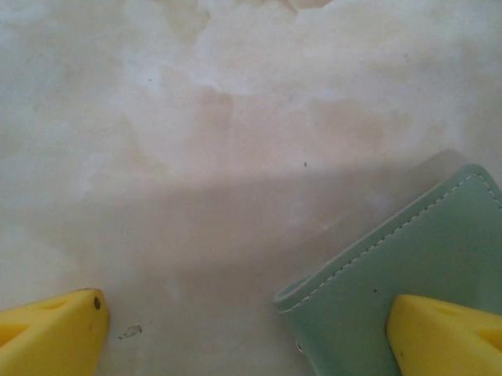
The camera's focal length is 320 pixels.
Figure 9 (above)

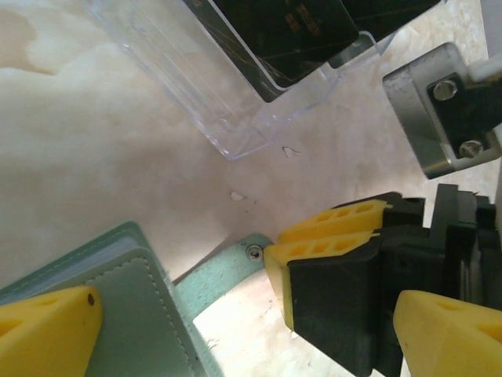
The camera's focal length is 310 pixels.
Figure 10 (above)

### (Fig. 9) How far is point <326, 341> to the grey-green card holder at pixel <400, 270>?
Around 0.029 m

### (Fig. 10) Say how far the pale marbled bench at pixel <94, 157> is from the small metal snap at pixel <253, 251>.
Around 0.098 m

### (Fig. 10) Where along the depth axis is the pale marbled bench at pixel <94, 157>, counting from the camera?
Around 0.138 m

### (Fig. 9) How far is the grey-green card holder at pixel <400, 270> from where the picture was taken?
Around 0.091 m

